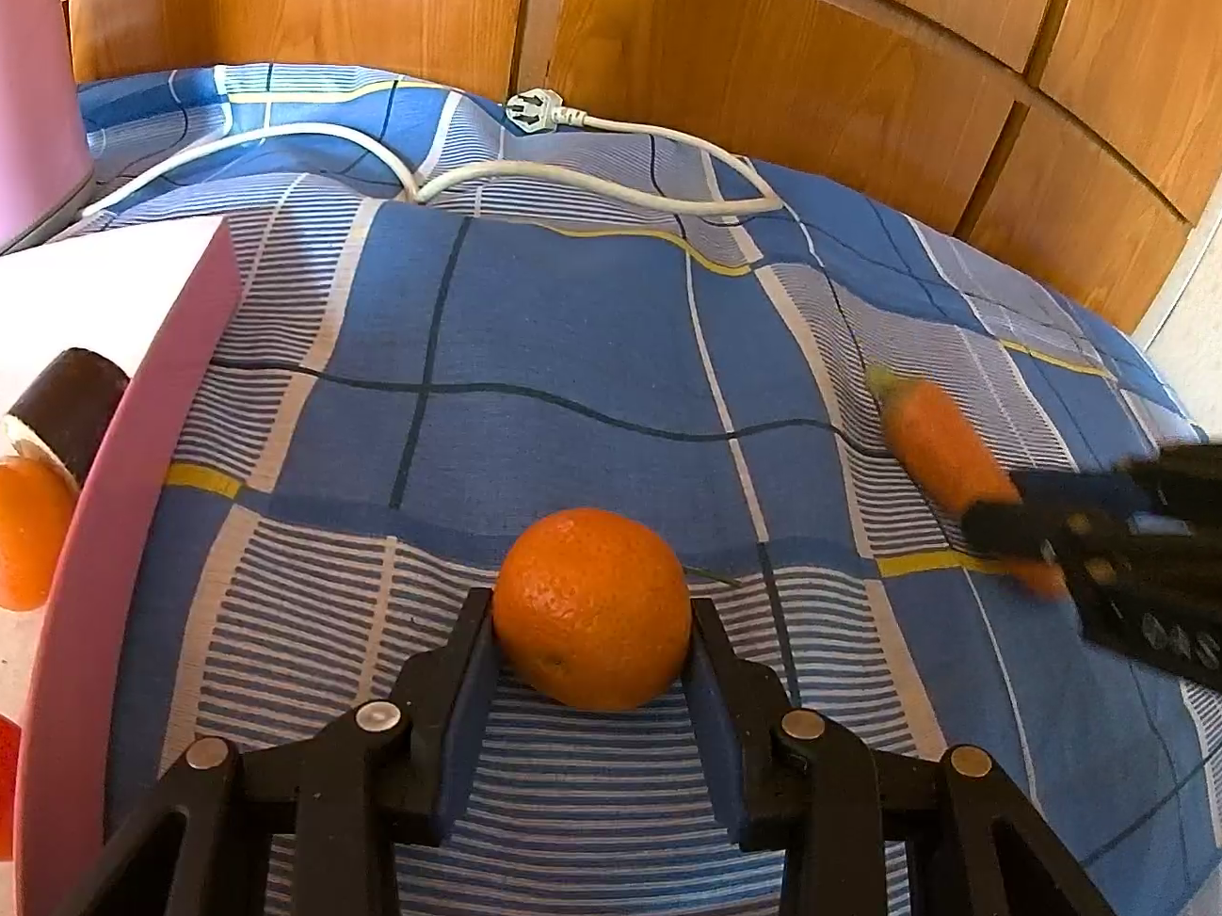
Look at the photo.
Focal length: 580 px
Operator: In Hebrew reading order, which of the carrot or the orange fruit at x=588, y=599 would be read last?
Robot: the orange fruit
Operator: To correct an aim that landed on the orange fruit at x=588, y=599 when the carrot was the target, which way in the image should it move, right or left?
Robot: right
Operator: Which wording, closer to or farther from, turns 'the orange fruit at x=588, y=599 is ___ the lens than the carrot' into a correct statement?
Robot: closer to
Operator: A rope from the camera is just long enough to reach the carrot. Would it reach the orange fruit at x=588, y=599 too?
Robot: yes
